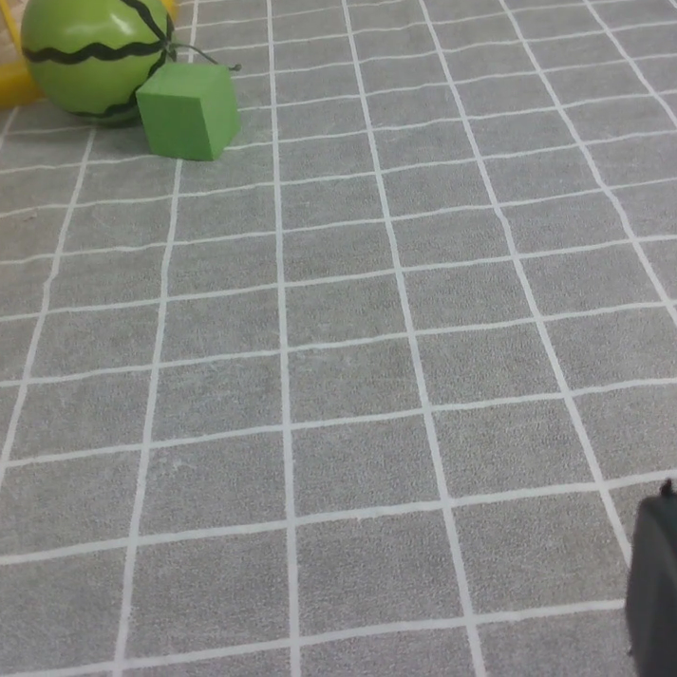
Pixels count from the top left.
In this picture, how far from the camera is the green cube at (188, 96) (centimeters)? 40.5 cm
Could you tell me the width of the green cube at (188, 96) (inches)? 1.9 in
